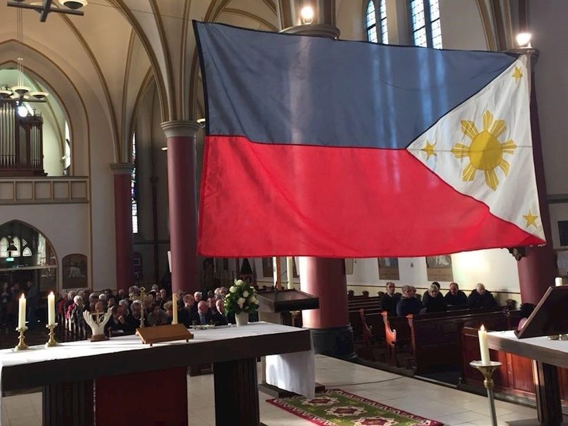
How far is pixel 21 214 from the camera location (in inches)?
765

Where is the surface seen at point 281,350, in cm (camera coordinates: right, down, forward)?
(-2, 117, 502)

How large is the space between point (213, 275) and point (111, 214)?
22.3 ft

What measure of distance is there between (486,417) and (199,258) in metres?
20.0

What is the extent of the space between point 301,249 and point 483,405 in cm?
425

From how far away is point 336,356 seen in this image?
9.83 metres

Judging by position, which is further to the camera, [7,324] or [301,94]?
[7,324]

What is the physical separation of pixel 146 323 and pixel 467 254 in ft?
25.0

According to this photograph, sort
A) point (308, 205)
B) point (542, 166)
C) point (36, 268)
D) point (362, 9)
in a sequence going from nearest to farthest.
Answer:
point (308, 205) < point (542, 166) < point (362, 9) < point (36, 268)

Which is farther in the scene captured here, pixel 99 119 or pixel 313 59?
pixel 99 119

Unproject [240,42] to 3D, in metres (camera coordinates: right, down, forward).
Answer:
(-0.26, -1.00, 3.46)

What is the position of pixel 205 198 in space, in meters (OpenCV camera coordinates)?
(-0.43, -0.08, 3.22)

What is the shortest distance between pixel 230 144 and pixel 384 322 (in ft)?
24.9

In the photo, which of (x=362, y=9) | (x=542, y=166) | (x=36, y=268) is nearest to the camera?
(x=542, y=166)

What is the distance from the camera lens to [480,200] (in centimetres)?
412

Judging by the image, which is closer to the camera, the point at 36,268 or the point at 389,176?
the point at 389,176

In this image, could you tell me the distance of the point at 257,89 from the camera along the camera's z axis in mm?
3532

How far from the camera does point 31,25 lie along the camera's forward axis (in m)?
18.5

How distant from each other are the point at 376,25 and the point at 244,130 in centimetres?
1404

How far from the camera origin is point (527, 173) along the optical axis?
4230 mm

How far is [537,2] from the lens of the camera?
13145mm

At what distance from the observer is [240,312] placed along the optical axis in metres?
6.04

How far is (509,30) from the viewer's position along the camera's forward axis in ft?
38.9
